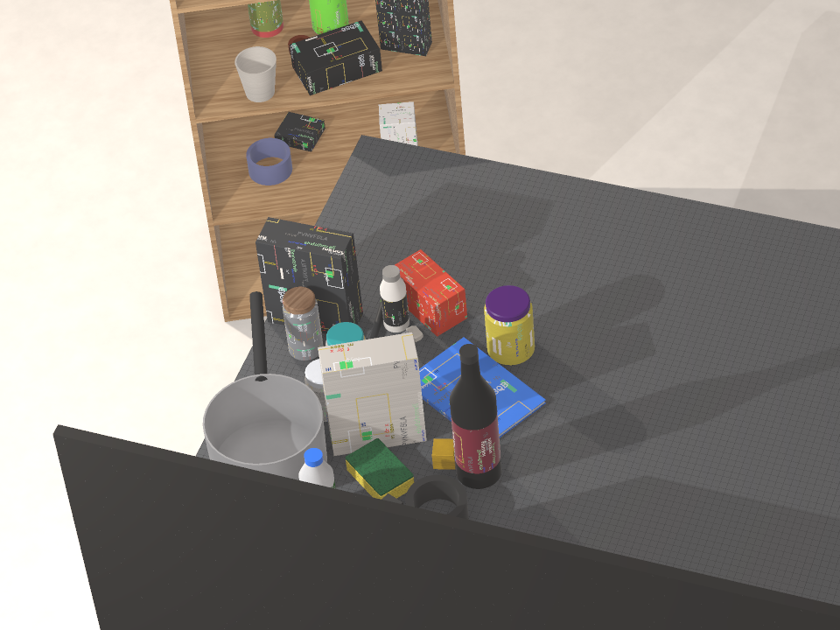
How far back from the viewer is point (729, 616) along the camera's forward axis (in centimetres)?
427.8

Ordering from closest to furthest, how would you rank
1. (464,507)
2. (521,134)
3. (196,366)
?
(464,507), (196,366), (521,134)

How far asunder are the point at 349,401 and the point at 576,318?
49.3 centimetres

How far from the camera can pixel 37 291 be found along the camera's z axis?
6.466m

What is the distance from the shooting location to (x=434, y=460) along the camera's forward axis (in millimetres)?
5037

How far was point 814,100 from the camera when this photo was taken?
670.3 centimetres

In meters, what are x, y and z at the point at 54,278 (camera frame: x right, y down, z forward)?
(-0.785, -0.078, 6.489)

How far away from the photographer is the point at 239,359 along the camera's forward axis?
6.293 meters

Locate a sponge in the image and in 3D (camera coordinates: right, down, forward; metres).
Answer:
(379, 470), at (-0.068, 0.258, 5.016)

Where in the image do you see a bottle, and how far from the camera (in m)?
(394, 300), 5.212 m

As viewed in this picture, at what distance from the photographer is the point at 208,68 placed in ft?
19.810

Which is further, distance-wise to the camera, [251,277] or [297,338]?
[251,277]

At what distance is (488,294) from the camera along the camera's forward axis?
202.75 inches

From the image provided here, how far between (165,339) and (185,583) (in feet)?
5.567

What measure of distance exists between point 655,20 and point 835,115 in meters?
0.510

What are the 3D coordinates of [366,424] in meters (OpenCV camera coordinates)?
(-0.090, 0.183, 5.043)

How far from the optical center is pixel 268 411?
5.134 meters

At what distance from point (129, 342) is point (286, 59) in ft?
2.401

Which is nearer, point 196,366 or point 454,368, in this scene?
point 454,368
